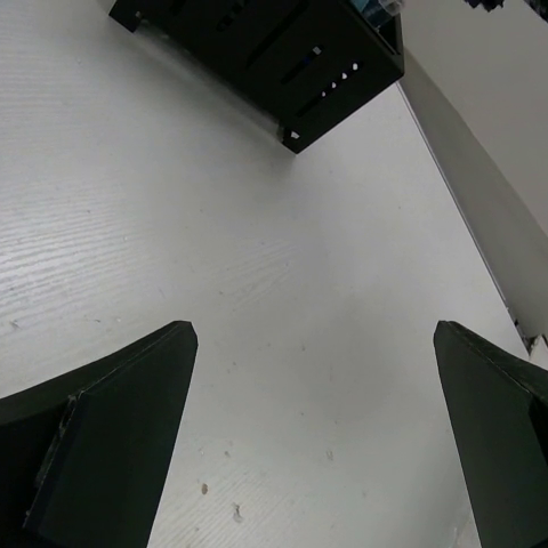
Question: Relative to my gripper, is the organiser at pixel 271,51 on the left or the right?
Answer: Left.

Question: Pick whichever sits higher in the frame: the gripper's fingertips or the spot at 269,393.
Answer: The gripper's fingertips.

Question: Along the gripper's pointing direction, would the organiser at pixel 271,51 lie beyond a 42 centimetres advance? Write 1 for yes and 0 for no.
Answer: 0

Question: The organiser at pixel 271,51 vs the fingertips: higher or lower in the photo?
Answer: Higher.

